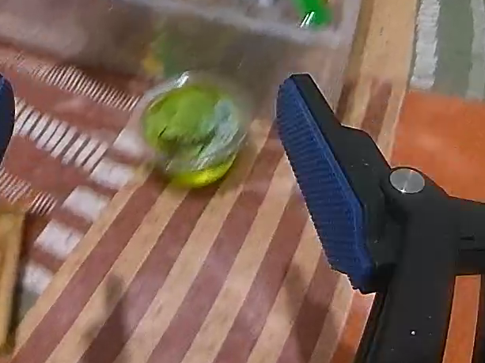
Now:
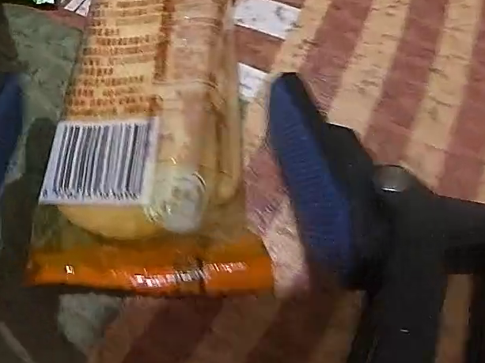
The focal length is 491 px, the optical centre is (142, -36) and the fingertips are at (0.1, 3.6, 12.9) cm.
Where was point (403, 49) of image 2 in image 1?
[142, 275]
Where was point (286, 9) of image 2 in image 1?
[72, 239]
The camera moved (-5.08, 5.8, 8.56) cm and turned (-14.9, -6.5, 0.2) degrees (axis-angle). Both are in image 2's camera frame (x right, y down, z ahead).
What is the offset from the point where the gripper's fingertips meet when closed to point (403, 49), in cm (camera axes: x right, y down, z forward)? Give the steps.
Same point in image 1: (142, 275)
Lens distortion: too large to triangulate
Depth by eye: about 12.5 cm
Right of the camera: about 7.5 cm
Down from the camera: about 2.4 cm
From the fingertips = (right, down, depth) - fingertips = (7.5, 2.4, 12.5) - (0.1, 3.6, 12.9) = (7.4, -1.2, -0.4) cm
Between the fingers? no
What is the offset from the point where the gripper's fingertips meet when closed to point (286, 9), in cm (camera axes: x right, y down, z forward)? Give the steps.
Same point in image 1: (72, 239)
Lens distortion: too large to triangulate
Depth by eye: about 14.3 cm
Right of the camera = (x - centre x) * depth / focal length = (286 - 142) * 14.3 / 491 = 4.2 cm
Down from the camera = (y - centre y) * depth / focal length = (9 - (-36)) * 14.3 / 491 = 1.3 cm
From the fingertips = (right, down, depth) - fingertips = (4.2, 1.3, 14.3) - (0.1, 3.6, 12.9) = (4.1, -2.3, 1.4) cm
Between the fingers? no
